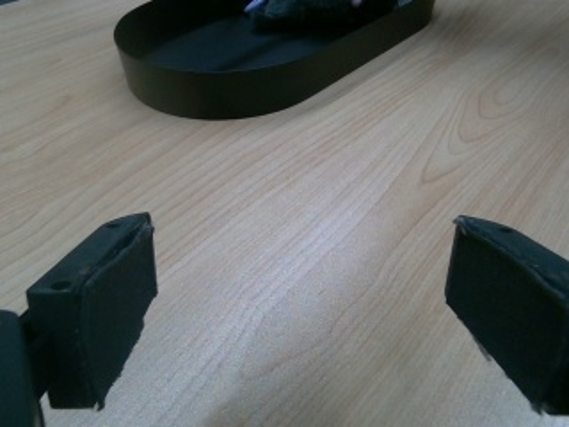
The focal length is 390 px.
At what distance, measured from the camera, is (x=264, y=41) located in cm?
30.9

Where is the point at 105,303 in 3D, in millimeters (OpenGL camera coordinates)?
(-33, -17, -70)

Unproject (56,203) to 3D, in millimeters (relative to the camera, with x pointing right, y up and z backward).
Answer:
(-115, 5, -186)

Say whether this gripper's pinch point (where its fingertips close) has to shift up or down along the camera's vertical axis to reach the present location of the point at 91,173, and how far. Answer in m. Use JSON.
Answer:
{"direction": "up", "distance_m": 0.028}

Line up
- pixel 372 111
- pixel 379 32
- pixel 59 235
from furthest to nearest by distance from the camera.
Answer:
pixel 379 32
pixel 372 111
pixel 59 235

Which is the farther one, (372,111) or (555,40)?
(555,40)

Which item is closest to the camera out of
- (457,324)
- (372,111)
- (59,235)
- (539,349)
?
(539,349)

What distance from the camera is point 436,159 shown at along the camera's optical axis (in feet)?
0.69

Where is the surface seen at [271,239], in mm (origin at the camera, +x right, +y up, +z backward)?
(-6, -12, -173)

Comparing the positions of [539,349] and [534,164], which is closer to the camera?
[539,349]

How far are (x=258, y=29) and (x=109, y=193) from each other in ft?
0.69

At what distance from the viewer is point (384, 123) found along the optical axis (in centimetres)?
23.3

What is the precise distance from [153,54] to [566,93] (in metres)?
0.29

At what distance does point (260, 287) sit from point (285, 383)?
3.9 cm

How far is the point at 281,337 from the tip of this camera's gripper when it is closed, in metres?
0.05

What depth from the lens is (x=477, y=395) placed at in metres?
0.13

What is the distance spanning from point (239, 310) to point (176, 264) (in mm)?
36

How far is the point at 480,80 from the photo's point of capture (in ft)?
0.88

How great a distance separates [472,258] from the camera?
0.286ft

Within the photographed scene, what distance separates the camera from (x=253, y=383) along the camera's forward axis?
0.426 feet

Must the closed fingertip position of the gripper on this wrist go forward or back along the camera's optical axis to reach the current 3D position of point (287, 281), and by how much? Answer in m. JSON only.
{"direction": "forward", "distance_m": 0.045}

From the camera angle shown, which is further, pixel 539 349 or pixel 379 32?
pixel 379 32

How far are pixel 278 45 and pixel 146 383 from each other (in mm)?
263

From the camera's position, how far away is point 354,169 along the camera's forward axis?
0.672 ft

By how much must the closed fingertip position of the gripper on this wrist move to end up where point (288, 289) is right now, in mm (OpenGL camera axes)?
(-2, -24, -42)

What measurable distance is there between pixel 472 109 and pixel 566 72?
91 mm

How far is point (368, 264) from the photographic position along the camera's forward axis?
164 millimetres
